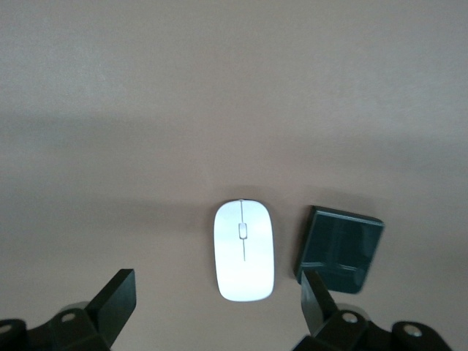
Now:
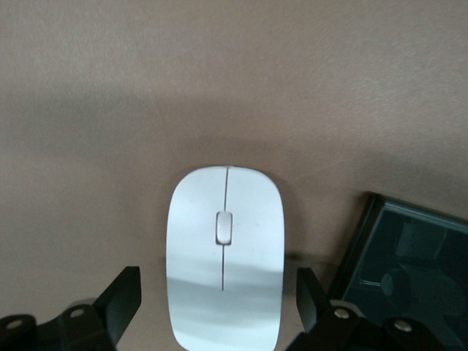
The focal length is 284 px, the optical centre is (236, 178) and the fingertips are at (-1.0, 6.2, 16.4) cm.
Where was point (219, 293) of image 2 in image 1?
[242, 262]
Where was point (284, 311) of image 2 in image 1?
[275, 273]
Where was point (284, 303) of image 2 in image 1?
[274, 269]
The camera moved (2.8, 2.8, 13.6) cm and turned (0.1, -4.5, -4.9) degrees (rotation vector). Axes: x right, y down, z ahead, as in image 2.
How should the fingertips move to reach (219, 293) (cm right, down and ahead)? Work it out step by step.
Match in image 1: (242, 262)
Lens distortion: small
With the camera's turn undone = (242, 262) rotated by (-0.1, 4.5, 4.9) degrees = (257, 264)
Shift in x = 257 - 219 = 38 px
Pixels from centre = 257 - 236 = 21 px
Depth = (focal length * move right - pixels from centre * move ahead) / shift = (284 * 2.8 - 21 * 13.6) / 38 = (795.2 - 285.6) / 38 = 509.6 / 38 = 13.4 cm
Right of the camera = (x - centre x) * depth / focal length = (219 - 236) * 13.4 / 284 = -0.8 cm
Down from the camera = (y - centre y) * depth / focal length = (293 - 178) * 13.4 / 284 = 5.4 cm
From the fingertips = (right, down, depth) - fingertips = (-0.8, 5.4, 13.4) - (-1.0, 6.2, 16.4) = (0.2, -0.8, -3.0) cm
Would the fingertips close on that exact spot? maybe
